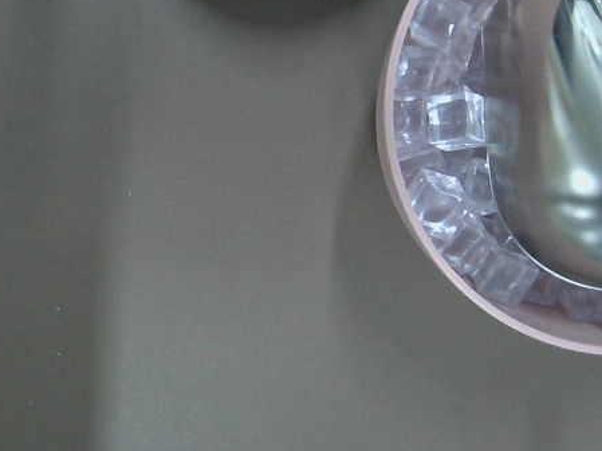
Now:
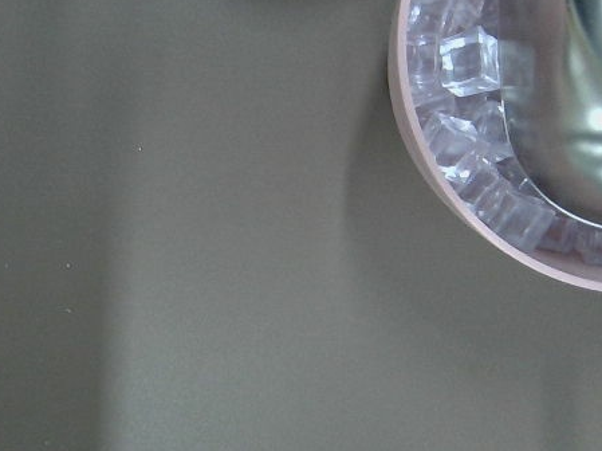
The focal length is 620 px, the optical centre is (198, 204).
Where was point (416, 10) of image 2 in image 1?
[404, 63]
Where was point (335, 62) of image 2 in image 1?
[325, 109]
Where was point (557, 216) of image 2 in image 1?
[540, 273]
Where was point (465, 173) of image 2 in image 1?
[452, 229]
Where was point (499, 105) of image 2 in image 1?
[484, 162]
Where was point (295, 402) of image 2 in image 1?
[282, 445]
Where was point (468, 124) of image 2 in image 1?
[454, 180]
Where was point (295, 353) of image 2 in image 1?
[283, 397]
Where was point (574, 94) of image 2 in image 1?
[556, 155]
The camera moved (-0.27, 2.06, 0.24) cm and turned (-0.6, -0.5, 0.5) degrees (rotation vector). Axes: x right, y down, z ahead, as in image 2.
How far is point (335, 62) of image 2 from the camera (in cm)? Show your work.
In image 1: (325, 109)
Lens distortion: small
With the camera's turn undone = (325, 109) rotated by (0.6, 0.5, -0.5) degrees = (330, 101)
Parallax in y = 101 − 62 = 39 px
Pixels from centre = 101 − 204 = -103 px
Depth = (focal length × move down − pixels from centre × move ahead) ÷ parallax = (620 × 2.06 − (-103) × 0.24) ÷ 39 = (1277.2 − (-24.72)) ÷ 39 = 1301.92 ÷ 39 = 33.4 cm
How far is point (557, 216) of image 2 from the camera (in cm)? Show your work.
In image 1: (540, 273)
Lens distortion: small
With the camera's turn undone = (540, 273) rotated by (0.6, 0.5, -0.5) degrees = (547, 264)
Parallax in y = 264 − 216 = 48 px
Pixels from centre = 264 − 204 = 60 px
Depth = (focal length × move down − pixels from centre × move ahead) ÷ parallax = (620 × 2.06 − 60 × 0.24) ÷ 48 = (1277.2 − 14.4) ÷ 48 = 1262.8 ÷ 48 = 26.3 cm
